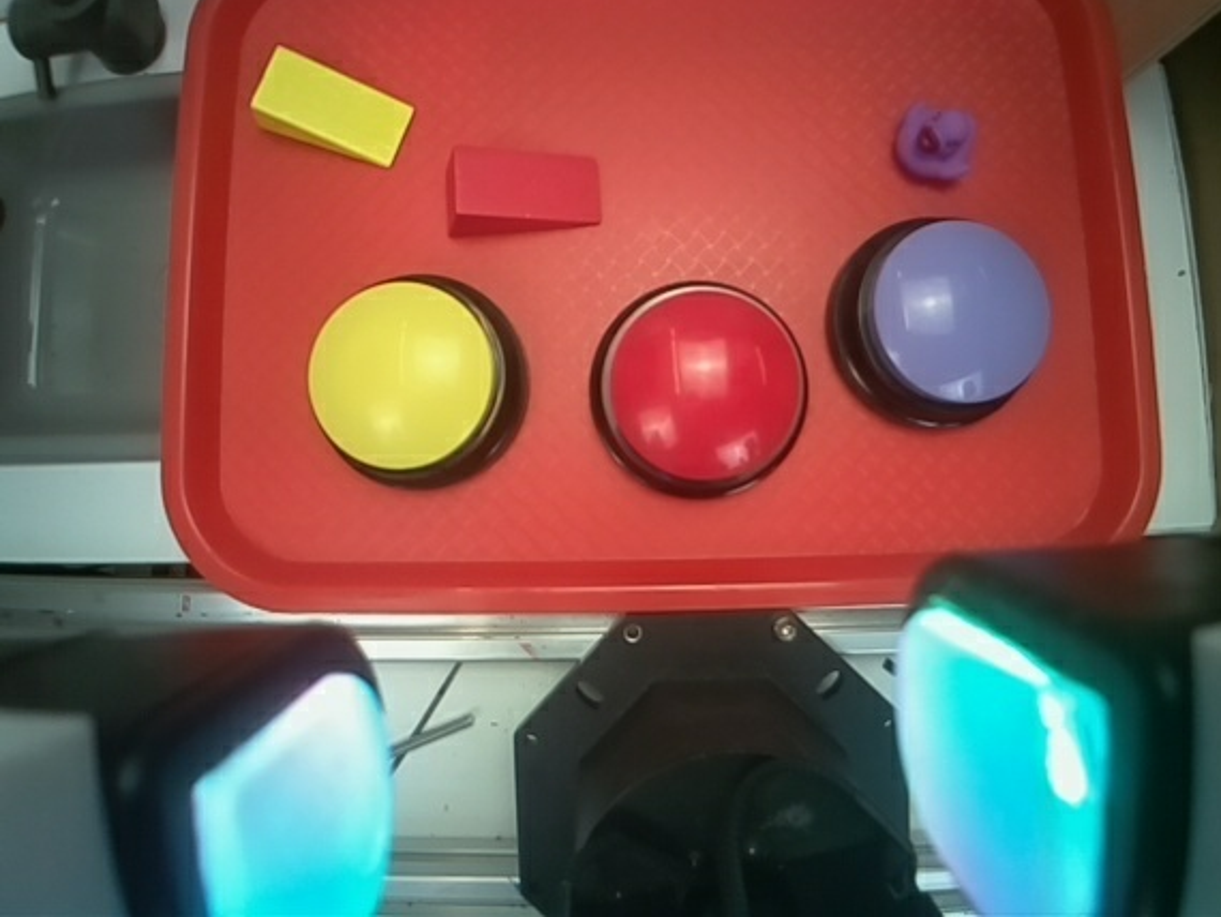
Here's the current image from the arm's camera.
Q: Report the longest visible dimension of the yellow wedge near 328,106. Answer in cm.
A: 6.0 centimetres
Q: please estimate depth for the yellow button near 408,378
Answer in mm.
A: 256 millimetres
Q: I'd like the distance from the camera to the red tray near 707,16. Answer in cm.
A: 30.4 centimetres
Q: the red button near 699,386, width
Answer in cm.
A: 8.0 centimetres
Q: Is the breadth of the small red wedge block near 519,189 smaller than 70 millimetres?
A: yes
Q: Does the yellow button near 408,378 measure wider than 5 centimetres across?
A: yes
